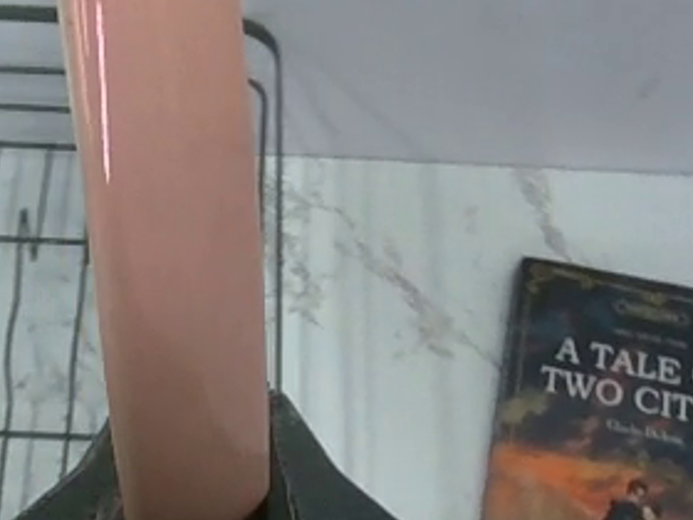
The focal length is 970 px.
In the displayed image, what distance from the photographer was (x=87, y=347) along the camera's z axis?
20.23 inches

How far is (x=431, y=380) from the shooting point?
1.753 feet

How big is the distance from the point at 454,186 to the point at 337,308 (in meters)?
0.109

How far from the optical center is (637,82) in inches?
21.19

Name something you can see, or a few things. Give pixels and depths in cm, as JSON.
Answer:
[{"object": "pink-and-cream plate", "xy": [152, 127], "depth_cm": 8.2}, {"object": "book", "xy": [639, 446], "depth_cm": 51.0}]

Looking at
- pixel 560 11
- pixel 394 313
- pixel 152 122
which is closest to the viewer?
pixel 152 122

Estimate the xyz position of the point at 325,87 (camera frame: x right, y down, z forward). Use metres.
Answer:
(-0.012, -0.093, 0.532)

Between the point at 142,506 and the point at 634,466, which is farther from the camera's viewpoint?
the point at 634,466

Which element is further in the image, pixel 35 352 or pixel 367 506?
pixel 35 352

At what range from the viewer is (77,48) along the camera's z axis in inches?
3.16

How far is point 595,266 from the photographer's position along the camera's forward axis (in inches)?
22.83

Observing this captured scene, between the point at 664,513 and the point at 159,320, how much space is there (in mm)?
460

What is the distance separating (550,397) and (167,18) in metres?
0.463

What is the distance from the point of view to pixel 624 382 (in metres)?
0.525

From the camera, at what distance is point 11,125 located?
1.772 ft

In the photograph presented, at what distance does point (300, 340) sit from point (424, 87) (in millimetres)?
153

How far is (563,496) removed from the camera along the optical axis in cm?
49.5

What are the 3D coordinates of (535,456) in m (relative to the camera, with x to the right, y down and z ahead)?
(0.094, 0.100, 0.503)
